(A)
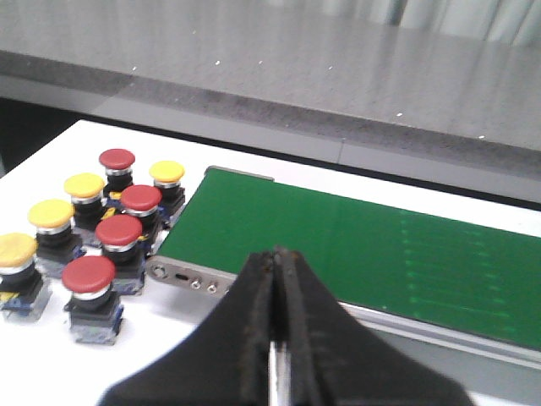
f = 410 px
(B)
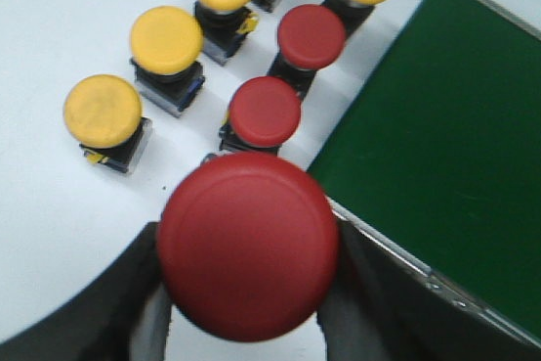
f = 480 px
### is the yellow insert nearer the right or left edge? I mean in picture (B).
left

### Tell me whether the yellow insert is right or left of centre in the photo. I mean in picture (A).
left

